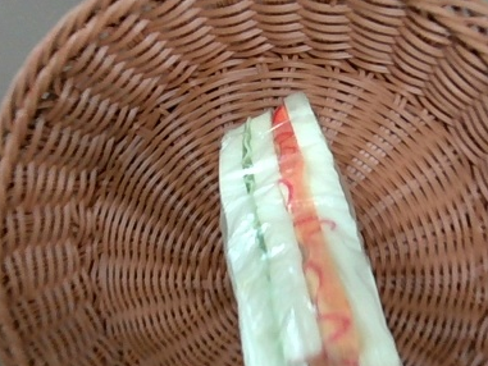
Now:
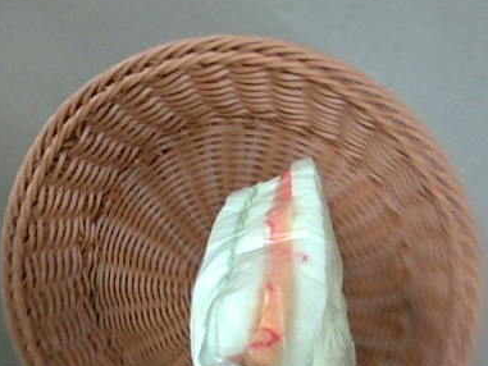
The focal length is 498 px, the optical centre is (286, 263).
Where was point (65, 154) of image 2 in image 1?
[44, 119]
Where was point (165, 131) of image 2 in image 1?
[170, 83]
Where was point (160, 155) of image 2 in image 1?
[165, 115]
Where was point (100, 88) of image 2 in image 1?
[80, 25]
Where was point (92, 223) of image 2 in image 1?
[88, 209]
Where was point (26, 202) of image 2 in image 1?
out of view
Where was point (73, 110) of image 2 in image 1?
[48, 57]
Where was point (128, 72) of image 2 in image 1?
out of view
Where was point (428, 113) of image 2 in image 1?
out of view
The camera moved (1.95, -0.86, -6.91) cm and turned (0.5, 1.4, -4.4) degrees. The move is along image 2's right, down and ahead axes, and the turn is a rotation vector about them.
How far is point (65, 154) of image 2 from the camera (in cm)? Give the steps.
In image 1: (44, 119)
Lens distortion: small
Corrected for the turn = (44, 119) rotated by (-0.5, -1.4, 4.4) degrees = (41, 103)
Disparity in y = 103 − 154 = -51 px
Pixels from centre = 103 − 263 = -160 px
Depth = (focal length × move down − pixels from centre × move ahead) / disparity = (498 × (-0.86) − (-160) × (-6.91)) / (-51) = (-428.28 − 1105.6) / (-51) = -1533.88 / (-51) = 30.1 cm
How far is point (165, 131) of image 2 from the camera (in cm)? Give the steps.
In image 1: (170, 83)
Lens distortion: small
Corrected for the turn = (170, 83) rotated by (-0.5, -1.4, 4.4) degrees = (172, 78)
Disparity in y = 78 − 131 = -53 px
Pixels from centre = 78 − 263 = -185 px
Depth = (focal length × move down − pixels from centre × move ahead) / disparity = (498 × (-0.86) − (-185) × (-6.91)) / (-53) = (-428.28 − 1278.35) / (-53) = -1706.63 / (-53) = 32.2 cm
